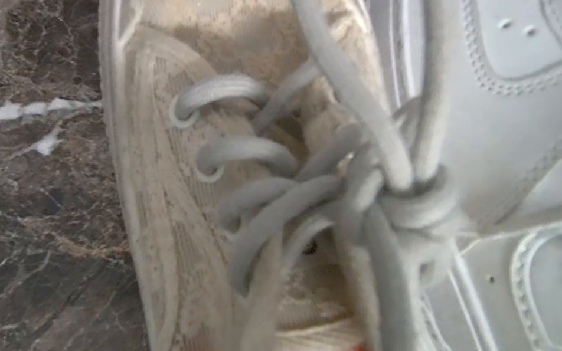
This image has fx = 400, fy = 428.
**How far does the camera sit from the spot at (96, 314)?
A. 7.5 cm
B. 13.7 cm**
B

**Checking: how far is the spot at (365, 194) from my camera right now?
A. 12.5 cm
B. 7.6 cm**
B

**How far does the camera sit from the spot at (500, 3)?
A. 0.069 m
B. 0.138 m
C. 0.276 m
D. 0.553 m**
B

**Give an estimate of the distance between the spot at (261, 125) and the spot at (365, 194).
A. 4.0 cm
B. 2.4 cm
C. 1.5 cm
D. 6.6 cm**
A

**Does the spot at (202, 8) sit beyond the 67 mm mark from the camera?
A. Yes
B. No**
A

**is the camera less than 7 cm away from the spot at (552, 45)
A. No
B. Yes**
A

